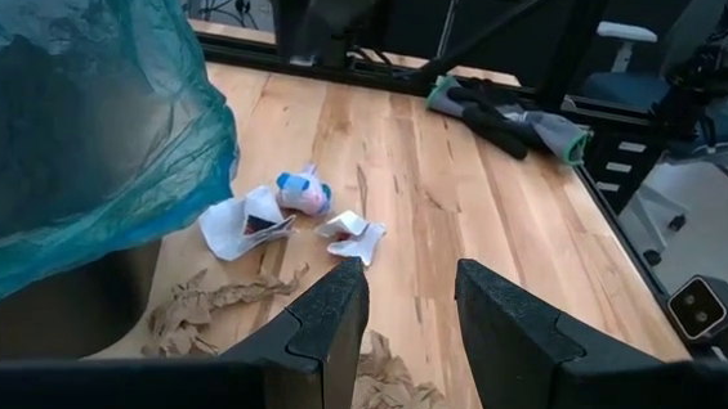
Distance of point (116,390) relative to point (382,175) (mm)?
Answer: They're about 465 mm apart.
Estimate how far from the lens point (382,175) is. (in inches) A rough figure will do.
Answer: Looks like 19 in.
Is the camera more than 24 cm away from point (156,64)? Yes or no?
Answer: no
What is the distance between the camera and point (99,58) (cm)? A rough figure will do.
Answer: 16 cm or so.
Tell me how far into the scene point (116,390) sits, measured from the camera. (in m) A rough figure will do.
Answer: Approximately 0.04 m.
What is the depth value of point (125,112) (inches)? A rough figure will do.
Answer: Depth: 7 in.
